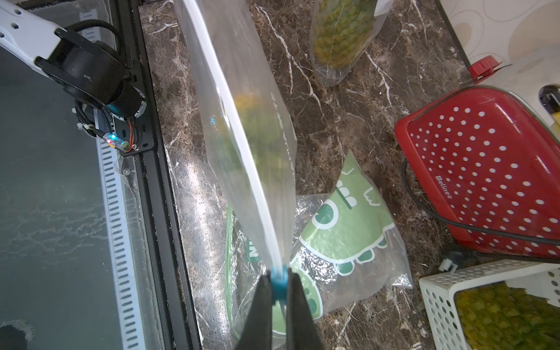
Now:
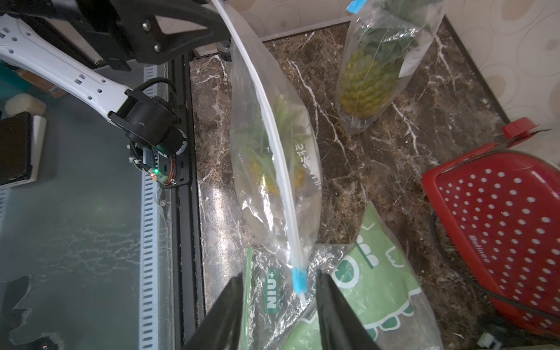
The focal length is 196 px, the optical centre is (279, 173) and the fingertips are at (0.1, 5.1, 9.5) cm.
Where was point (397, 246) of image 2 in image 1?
[374, 188]
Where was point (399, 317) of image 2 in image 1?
[374, 250]
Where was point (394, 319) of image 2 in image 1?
[369, 252]
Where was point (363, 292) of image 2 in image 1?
[342, 231]
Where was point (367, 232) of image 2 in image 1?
[346, 177]
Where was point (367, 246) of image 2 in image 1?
[346, 189]
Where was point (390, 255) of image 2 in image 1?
[368, 195]
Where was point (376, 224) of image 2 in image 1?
[355, 168]
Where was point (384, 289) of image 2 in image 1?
[361, 226]
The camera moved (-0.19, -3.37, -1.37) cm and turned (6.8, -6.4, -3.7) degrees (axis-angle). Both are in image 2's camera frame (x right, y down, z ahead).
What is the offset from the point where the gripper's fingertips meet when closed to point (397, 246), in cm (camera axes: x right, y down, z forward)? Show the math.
Same point in image 1: (374, 188)
Lens distortion: small, but non-square pixels can throw off triangulation
Estimated depth ~ 28.8 cm
Right of the camera ~ 17.4 cm
Down from the camera ~ 10.0 cm
Offset = (right, down, depth) - fingertips = (17.4, 10.0, 28.8) - (0.1, 5.1, 9.5) = (17.3, 4.9, 19.3) cm
If I closed now, would that point be between the fingertips? no
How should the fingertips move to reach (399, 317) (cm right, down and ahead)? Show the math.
Same point in image 1: (374, 250)
Lens distortion: small, but non-square pixels can throw off triangulation
Estimated depth ~ 26.2 cm
Right of the camera ~ 16.1 cm
Down from the camera ~ 18.0 cm
Offset = (right, down, depth) - fingertips = (16.1, 18.0, 26.2) - (0.1, 5.1, 9.5) = (16.0, 12.9, 16.7) cm
If I closed now, would that point be between the fingertips? no
